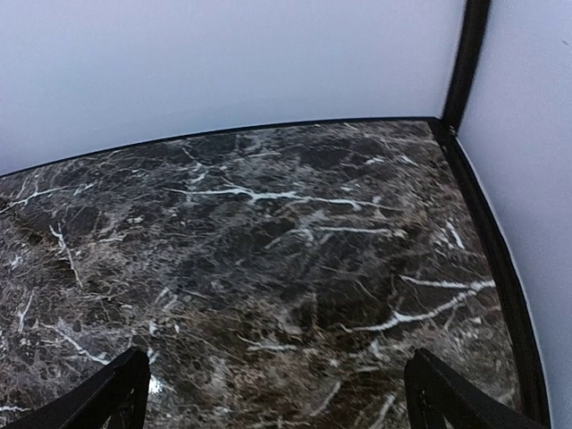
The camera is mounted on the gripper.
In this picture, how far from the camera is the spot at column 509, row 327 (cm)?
25.5 cm
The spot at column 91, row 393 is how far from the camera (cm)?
6.0 cm
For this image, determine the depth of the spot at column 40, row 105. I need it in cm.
45.5 cm
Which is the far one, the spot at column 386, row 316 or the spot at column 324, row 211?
the spot at column 324, row 211
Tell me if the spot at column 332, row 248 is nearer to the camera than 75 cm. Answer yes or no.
yes
